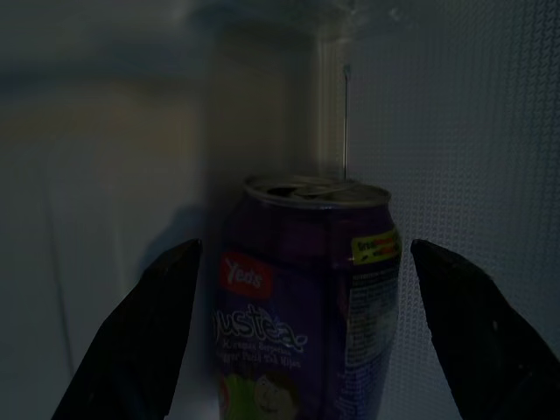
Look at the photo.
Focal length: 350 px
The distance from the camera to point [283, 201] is 9.8 centimetres.
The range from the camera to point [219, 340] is 10.5 centimetres.
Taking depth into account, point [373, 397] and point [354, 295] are 3.9 centimetres apart.
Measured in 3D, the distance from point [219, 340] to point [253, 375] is 1.4 centimetres.
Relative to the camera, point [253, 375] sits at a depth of 10.0 centimetres.
